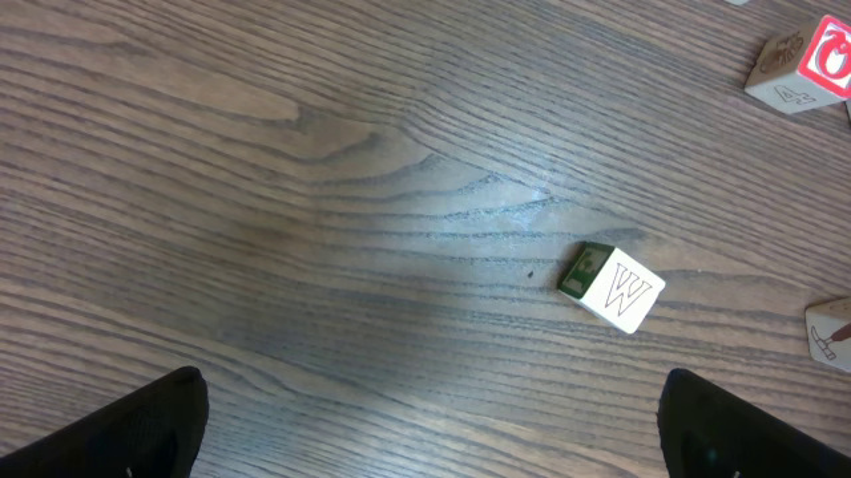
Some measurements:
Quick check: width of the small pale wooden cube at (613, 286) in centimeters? 3.8 centimeters
